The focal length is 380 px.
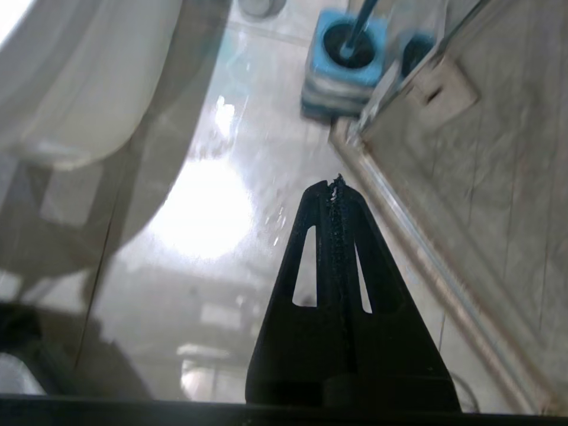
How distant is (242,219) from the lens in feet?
2.107

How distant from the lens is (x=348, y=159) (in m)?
0.650

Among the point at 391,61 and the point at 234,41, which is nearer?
the point at 391,61

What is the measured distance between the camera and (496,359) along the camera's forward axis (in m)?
0.604

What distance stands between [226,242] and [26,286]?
1.017 feet

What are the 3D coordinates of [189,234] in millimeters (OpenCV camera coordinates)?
(-152, 36, 630)

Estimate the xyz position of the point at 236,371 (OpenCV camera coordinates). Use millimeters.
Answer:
(-72, 249, 602)

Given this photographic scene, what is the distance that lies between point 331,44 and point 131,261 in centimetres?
44.6

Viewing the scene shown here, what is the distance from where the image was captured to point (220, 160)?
0.656 metres

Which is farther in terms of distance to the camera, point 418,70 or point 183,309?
point 183,309

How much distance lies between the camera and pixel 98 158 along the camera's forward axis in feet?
2.079

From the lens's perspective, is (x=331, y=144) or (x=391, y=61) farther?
(x=331, y=144)

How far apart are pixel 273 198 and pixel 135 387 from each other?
1.191ft

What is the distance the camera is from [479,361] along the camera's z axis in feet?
2.072

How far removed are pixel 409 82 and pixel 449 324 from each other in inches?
16.38

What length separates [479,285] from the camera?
1.966ft

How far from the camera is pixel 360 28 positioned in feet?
1.575

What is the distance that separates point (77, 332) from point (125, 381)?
104 mm

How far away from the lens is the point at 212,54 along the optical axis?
0.686m

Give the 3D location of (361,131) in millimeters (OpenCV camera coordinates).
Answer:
(125, -131, 612)

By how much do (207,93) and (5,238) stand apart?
1.293 feet
